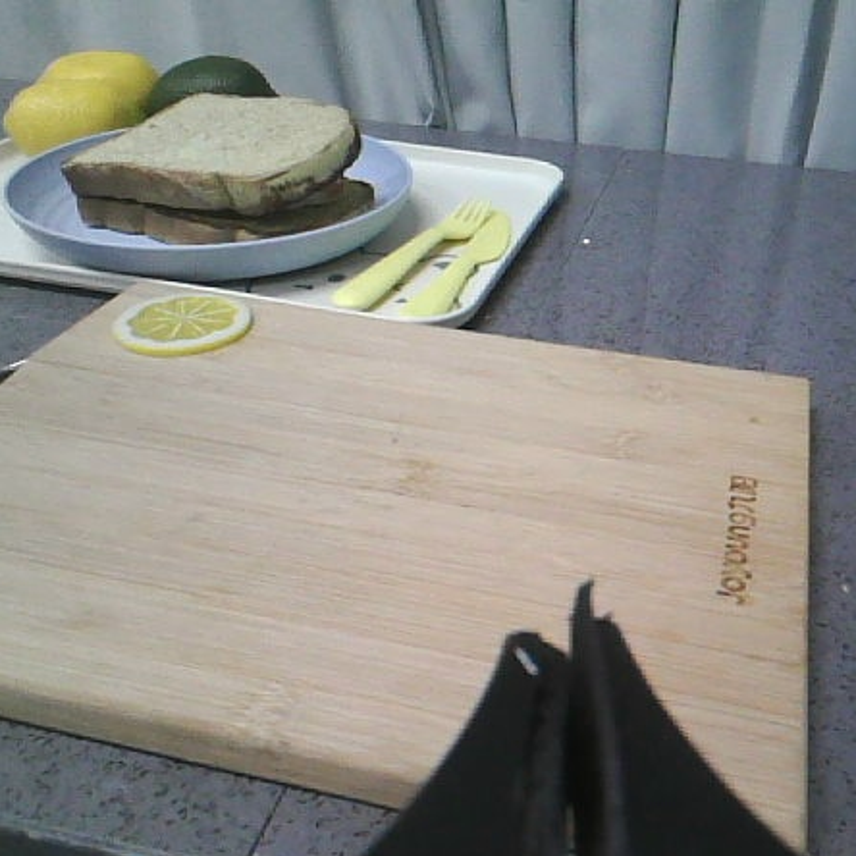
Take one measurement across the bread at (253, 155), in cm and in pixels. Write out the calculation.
True size ~ 15.1 cm
Edge pixels: (84, 151), (354, 158)
Size in the image = sqrt((354 - 84)**2 + (158 - 151)**2) = 270 px
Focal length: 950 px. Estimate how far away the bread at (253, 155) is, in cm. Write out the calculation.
Distance = focal length * true size / size in the image = 950 * 15.1 / 270 = 53.1 cm
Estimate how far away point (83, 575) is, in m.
0.300
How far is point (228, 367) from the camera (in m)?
0.410
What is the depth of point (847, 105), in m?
0.697
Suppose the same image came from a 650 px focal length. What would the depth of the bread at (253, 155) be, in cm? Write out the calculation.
Distance = focal length * true size / size in the image = 650 * 15.1 / 270 = 36.4 cm
